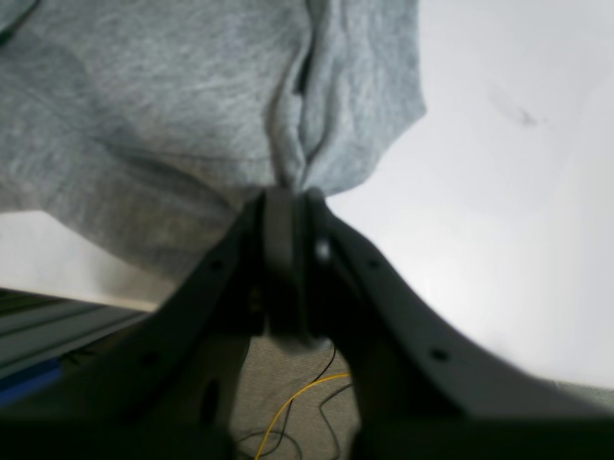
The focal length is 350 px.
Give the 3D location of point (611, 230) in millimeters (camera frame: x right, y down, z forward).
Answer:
(105, 0, 123)

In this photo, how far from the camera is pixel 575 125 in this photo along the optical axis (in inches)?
4.91

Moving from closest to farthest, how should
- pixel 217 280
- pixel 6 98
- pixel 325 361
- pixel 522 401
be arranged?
pixel 522 401 → pixel 217 280 → pixel 6 98 → pixel 325 361

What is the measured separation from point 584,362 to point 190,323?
134 millimetres

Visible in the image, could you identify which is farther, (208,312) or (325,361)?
(325,361)

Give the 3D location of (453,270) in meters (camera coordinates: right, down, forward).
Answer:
(0.051, 0.014, 0.125)

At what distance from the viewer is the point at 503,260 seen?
0.408 ft

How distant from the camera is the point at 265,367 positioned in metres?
0.885

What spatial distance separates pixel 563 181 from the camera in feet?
0.409

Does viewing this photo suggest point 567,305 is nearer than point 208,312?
No

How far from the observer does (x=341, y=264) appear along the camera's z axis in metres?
0.086

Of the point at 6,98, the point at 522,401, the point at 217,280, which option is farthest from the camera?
the point at 6,98

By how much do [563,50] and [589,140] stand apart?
3.3cm

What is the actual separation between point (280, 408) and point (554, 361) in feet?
2.878

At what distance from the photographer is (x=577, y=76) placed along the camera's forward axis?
125 mm

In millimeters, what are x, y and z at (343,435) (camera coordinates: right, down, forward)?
(90, 517, 882)

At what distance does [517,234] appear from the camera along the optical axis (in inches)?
4.91

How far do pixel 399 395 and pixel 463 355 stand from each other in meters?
0.014

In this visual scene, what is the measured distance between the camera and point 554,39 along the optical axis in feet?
0.410

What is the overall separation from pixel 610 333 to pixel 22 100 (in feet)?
0.713

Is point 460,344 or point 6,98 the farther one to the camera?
point 6,98

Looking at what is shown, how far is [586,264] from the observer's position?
12.3 centimetres

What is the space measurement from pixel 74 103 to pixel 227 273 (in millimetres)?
91
